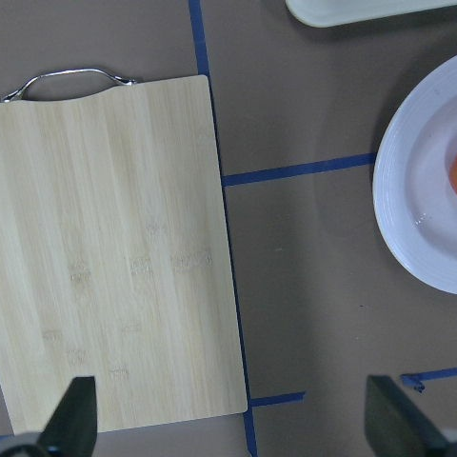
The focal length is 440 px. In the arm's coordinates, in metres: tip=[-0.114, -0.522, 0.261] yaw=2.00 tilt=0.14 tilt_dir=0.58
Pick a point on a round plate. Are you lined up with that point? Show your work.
Round plate: at (443, 242)
Going straight down, the gripper lands at: (200, 225)
Error right in the picture: about 0.229 m
Error up in the picture: about -0.020 m
Picture right, in the arm's axes = (cos(yaw), sin(yaw)) = (cos(2.00), sin(2.00)) = (-0.416, 0.909)
Picture up, in the arm's axes = (-sin(yaw), cos(yaw)) = (-0.909, -0.416)
Move = error right * picture right + error up * picture up = 0.229 * (-0.416, 0.909) + (-0.020) * (-0.909, -0.416) = (-0.077, 0.216) m
New position = tip + move = (-0.114, -0.522) + (-0.077, 0.216) = (-0.191, -0.306) m
Length of the move = sqrt((-0.077)^2 + 0.216^2) = 0.229 m
Lined up (within 0.02 m)? 0.229 >= 0.02, so no
